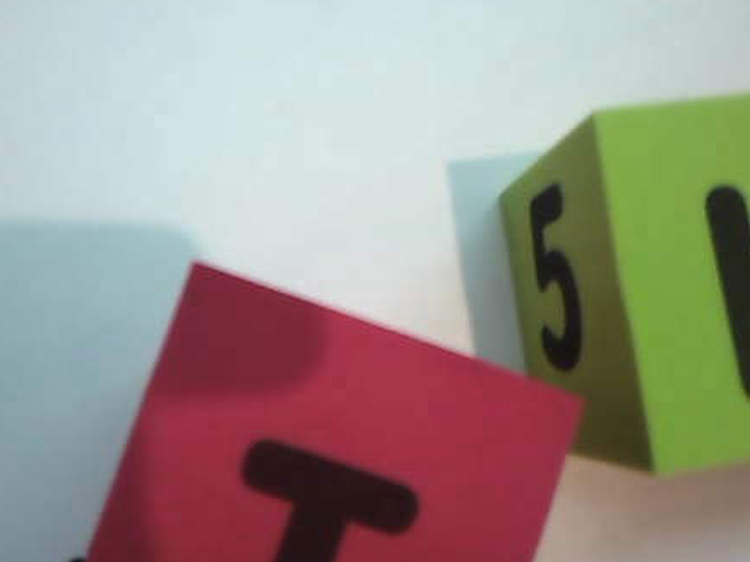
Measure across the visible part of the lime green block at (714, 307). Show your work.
Actual span ≈ 5.0 cm
Opposite edges: (693, 102), (731, 461)
Span in pixels = √((731 - 693)² + (461 - 102)²) = 361 px
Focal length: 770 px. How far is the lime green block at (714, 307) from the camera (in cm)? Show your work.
Distance = focal length × actual span / span in pixels = 770 × 5.0 / 361 = 10.7 cm
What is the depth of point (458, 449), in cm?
8.8
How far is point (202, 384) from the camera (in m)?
0.085
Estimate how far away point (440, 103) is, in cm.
16.0
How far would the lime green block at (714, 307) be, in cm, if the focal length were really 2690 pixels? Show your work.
Distance = focal length × actual span / span in pixels = 2690 × 5.0 / 361 = 37.3 cm
